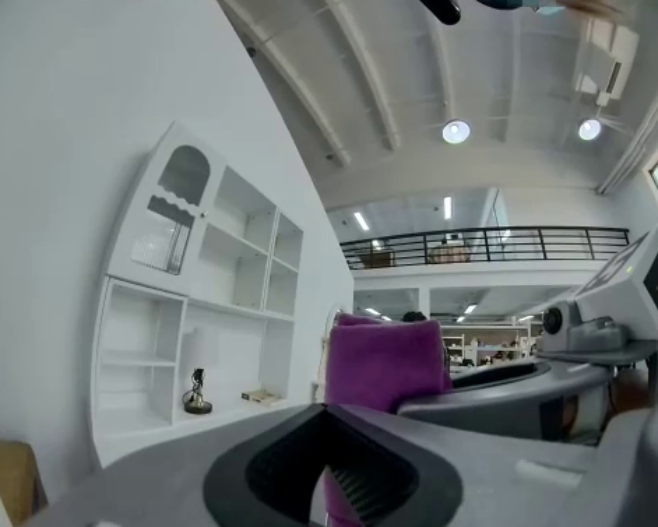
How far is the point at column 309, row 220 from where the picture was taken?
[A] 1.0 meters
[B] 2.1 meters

B

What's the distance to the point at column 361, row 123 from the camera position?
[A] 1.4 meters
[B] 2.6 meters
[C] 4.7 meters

C

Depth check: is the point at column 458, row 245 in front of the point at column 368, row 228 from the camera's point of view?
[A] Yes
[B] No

A

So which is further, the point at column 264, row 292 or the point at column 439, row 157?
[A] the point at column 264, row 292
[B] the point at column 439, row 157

B

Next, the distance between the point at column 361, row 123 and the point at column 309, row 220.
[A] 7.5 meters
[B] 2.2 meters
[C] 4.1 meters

C

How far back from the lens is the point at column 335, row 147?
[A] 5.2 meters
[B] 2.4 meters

A

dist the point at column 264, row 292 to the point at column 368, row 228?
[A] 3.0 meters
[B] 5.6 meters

B

